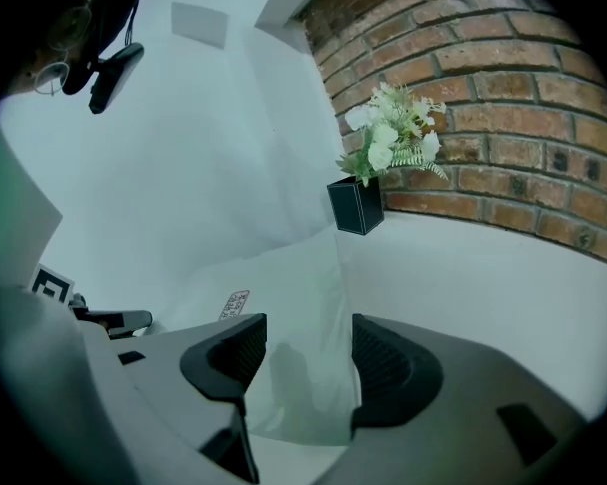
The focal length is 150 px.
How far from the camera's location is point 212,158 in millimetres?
385

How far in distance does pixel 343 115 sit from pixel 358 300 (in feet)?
1.579

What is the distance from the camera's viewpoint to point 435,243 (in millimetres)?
230

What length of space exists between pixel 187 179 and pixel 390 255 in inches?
21.90

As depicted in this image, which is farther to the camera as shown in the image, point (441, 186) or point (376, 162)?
point (441, 186)

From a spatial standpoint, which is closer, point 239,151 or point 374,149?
point 374,149

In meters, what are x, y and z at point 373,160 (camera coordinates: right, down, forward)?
(0.109, -0.128, 0.204)

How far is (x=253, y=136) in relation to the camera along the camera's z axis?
1.332 feet

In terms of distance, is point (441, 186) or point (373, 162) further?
point (441, 186)

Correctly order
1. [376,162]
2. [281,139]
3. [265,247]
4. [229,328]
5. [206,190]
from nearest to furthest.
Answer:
[229,328] < [376,162] < [281,139] < [206,190] < [265,247]

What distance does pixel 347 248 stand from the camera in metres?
0.318

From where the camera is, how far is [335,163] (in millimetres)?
435

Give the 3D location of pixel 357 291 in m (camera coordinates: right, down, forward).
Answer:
(0.082, 0.075, 0.216)

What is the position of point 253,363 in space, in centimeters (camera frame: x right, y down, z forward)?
(-3.1, 7.3, 7.6)

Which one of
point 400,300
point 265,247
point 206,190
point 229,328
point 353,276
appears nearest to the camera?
point 229,328

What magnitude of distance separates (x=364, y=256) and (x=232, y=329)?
25.8cm

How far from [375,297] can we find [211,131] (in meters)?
0.592

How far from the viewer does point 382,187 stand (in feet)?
1.264

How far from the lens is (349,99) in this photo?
1.010 ft

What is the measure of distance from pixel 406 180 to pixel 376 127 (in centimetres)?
19.8

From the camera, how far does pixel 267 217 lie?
518mm

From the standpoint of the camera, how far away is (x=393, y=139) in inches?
7.10

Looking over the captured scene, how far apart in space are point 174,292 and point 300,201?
51.6 centimetres
